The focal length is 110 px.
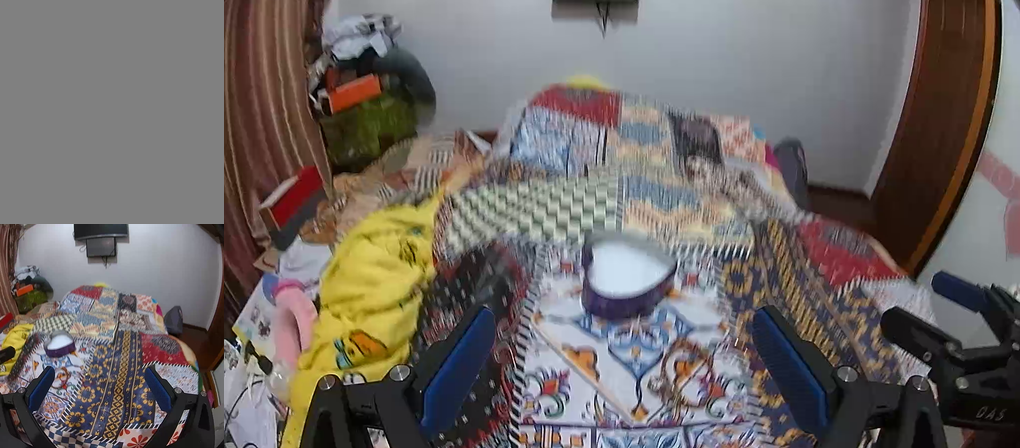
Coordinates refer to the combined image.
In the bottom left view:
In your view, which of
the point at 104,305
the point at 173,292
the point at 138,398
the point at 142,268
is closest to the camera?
the point at 138,398

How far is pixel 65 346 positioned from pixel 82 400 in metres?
0.16

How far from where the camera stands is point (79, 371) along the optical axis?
10.34 inches

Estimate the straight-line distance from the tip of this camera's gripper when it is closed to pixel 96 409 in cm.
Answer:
12.2

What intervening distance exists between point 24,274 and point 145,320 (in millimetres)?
1811

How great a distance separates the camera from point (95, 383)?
9.57 inches

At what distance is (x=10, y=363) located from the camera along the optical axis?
0.33 metres

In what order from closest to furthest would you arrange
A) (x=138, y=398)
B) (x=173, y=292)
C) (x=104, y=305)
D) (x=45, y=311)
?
(x=138, y=398) < (x=104, y=305) < (x=45, y=311) < (x=173, y=292)

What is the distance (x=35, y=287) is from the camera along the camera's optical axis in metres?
1.21

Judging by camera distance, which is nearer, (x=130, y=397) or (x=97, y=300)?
(x=130, y=397)

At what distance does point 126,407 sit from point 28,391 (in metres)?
0.19

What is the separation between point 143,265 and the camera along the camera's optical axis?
46.47 inches

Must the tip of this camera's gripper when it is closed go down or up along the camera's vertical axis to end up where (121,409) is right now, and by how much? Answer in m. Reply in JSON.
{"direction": "down", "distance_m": 0.112}

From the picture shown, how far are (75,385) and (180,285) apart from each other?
1.75 metres

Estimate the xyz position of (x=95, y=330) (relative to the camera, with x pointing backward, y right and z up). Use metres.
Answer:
(-0.375, -0.059, 0.021)

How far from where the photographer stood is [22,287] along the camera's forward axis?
1048 mm

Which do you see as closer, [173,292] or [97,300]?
[97,300]

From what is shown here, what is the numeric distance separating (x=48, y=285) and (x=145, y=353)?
1.79 metres

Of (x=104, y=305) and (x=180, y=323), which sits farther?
(x=180, y=323)

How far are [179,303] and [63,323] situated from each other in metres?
1.71

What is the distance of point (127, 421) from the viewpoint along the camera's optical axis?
0.495ft

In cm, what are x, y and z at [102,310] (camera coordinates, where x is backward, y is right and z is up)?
(-68.4, -5.8, 16.4)

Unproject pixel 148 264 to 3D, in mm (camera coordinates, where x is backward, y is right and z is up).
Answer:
(-1157, 524, 969)

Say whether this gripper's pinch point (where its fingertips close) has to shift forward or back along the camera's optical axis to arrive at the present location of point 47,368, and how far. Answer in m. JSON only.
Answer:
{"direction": "back", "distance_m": 0.038}

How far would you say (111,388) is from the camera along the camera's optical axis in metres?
0.24

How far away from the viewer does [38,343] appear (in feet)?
1.07

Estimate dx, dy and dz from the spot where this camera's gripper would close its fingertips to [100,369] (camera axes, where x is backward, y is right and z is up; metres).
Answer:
(-0.151, -0.014, -0.053)
